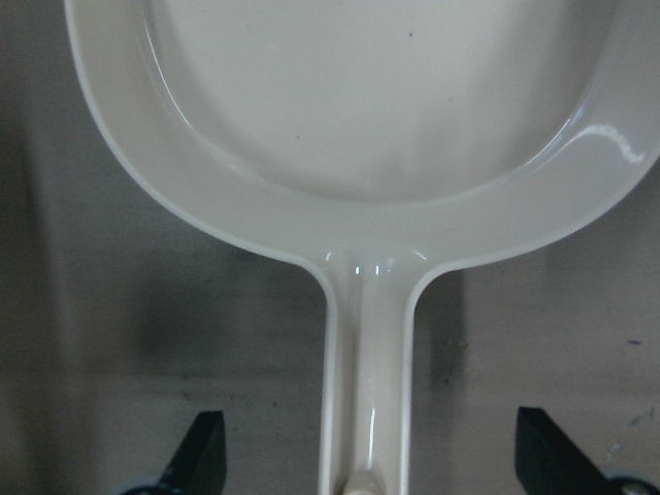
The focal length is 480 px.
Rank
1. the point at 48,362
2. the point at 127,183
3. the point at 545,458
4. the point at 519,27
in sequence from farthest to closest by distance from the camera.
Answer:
the point at 48,362, the point at 127,183, the point at 519,27, the point at 545,458

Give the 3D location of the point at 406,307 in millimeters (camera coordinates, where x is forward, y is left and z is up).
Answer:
(162, -24, -22)

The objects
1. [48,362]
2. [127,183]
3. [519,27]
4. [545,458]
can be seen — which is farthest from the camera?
[48,362]

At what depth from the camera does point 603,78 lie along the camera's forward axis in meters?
0.20

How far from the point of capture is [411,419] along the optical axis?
247 mm

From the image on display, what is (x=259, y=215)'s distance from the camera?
0.22 meters

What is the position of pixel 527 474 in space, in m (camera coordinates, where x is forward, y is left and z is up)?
(0.137, -0.055, -0.067)

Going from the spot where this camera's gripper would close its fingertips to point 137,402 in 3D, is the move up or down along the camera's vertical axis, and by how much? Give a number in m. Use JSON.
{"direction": "down", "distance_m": 0.023}

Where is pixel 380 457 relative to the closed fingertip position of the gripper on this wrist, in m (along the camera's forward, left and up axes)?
(0.004, -0.004, -0.013)

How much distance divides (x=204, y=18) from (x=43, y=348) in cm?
18.2

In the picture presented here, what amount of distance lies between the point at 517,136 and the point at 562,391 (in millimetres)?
130

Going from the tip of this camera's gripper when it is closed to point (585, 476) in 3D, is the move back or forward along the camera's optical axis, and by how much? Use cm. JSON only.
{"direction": "back", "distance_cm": 5.0}

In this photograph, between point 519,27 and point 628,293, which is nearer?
point 519,27

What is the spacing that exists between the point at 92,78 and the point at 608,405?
0.28 metres

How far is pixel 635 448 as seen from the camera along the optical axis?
0.810 ft

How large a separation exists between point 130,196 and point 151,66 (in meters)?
0.06

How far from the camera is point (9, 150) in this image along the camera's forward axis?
0.22 metres

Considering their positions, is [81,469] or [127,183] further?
[81,469]

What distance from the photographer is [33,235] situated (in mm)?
232

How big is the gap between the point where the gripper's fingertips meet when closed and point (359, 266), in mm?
53

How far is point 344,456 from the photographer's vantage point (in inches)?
6.29

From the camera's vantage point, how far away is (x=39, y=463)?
10.24 inches

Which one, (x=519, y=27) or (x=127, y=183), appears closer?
(x=519, y=27)

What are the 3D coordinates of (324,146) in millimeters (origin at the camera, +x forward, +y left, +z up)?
(217, 5, 44)

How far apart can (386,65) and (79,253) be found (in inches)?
6.72

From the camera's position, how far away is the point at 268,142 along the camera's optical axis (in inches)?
8.56
